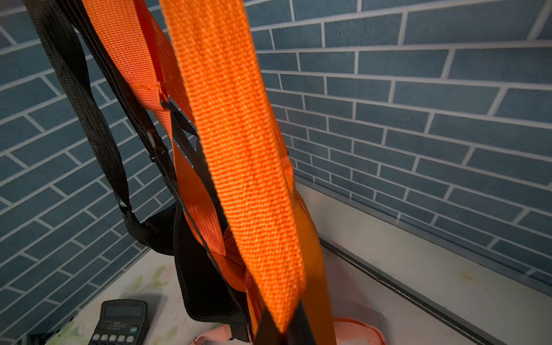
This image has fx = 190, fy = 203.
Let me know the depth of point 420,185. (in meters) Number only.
0.387
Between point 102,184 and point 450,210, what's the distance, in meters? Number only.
0.778
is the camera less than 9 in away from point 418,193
nope
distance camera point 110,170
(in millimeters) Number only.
278
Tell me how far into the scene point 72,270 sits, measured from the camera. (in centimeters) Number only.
48.6
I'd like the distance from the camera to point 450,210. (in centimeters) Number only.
37.9
